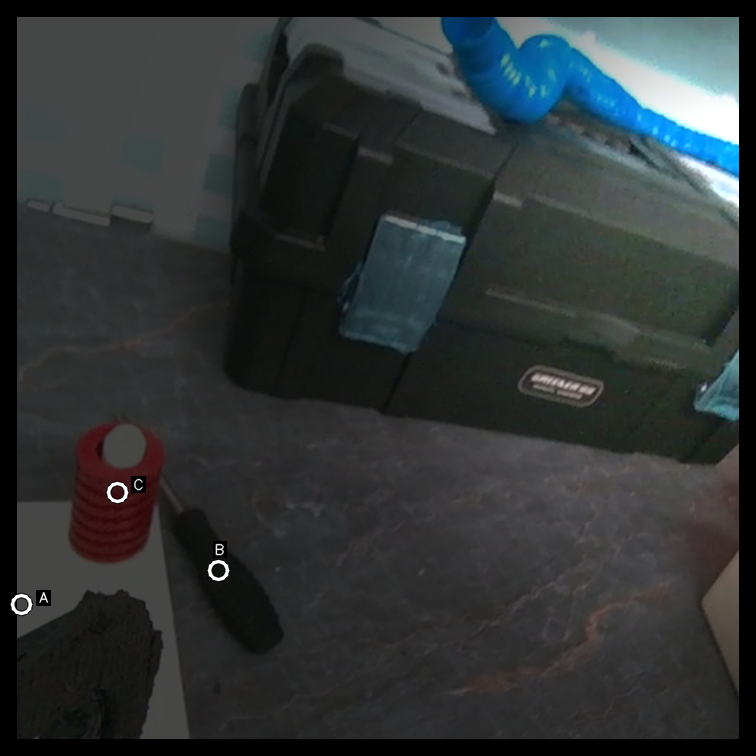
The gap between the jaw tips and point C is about 20.8cm.
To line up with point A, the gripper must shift left.
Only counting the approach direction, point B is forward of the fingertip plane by 16.8cm.
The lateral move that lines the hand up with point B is 11.8cm left.
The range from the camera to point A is 25.1cm.
